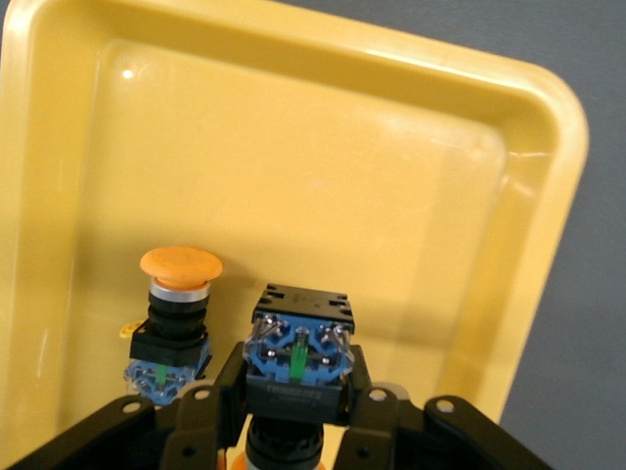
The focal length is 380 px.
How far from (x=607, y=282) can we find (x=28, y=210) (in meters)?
0.311

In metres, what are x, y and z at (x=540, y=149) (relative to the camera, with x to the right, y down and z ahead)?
(0.108, -0.042, 0.180)

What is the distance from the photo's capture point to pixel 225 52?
0.611 ft

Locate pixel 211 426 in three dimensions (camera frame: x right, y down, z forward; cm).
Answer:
(-2.7, 5.0, 9.8)

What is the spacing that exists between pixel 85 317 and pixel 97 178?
81mm

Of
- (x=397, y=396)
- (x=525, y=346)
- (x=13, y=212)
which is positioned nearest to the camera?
(x=397, y=396)

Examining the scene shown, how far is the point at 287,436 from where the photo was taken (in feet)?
0.419

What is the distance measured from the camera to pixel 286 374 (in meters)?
0.123

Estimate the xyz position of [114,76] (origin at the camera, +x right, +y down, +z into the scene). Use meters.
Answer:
(-0.104, -0.083, 0.195)

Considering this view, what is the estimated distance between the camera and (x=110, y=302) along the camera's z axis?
0.708 feet

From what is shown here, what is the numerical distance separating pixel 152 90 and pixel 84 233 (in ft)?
0.284

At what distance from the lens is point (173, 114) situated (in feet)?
0.650

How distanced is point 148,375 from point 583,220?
246 mm

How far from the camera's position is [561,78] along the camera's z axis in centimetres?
19.6

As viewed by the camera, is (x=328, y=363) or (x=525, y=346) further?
(x=525, y=346)

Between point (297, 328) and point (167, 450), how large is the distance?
5.2 cm

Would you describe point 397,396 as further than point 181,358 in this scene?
No

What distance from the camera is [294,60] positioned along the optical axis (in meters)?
0.181

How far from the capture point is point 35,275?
0.195 metres

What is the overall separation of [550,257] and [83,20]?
0.810 ft

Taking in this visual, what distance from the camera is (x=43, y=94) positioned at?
0.175 metres

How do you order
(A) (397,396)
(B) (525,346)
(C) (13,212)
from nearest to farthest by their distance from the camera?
(A) (397,396) → (C) (13,212) → (B) (525,346)

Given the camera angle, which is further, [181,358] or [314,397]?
[181,358]
